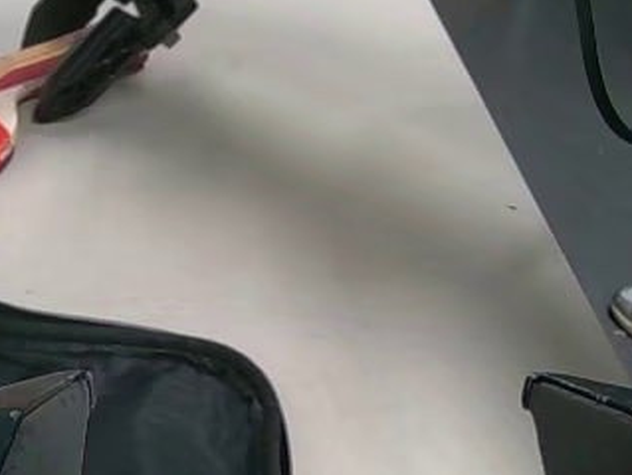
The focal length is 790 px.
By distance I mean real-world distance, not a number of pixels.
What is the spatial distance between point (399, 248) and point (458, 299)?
0.126 ft

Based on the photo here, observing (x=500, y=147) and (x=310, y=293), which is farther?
(x=500, y=147)

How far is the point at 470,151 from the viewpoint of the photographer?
40.6 cm

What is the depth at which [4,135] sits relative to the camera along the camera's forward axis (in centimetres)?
39.2

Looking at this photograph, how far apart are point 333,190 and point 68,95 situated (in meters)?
0.153

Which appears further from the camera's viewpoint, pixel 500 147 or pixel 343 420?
pixel 500 147

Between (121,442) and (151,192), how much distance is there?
0.508ft

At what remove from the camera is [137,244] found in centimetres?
34.3

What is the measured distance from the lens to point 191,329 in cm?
30.0

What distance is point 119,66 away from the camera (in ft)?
1.370

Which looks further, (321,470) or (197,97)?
(197,97)

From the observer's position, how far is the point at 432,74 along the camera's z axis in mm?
471

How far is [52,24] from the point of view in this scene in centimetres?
43.3

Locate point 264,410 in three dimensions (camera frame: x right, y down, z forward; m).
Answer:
(-0.017, 0.057, 0.252)

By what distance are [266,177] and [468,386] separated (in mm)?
153

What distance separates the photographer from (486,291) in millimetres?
322

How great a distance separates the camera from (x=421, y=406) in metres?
0.274

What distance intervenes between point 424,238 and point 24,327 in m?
0.172

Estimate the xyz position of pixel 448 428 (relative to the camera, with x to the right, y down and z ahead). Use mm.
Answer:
(45, 66, 267)

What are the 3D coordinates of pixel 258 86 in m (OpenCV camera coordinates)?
(-0.033, -0.085, 0.457)

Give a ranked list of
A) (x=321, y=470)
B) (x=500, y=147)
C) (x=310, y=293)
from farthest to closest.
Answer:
1. (x=500, y=147)
2. (x=310, y=293)
3. (x=321, y=470)

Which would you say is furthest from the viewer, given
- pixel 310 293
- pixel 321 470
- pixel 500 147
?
pixel 500 147

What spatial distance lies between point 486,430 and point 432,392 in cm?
2.3
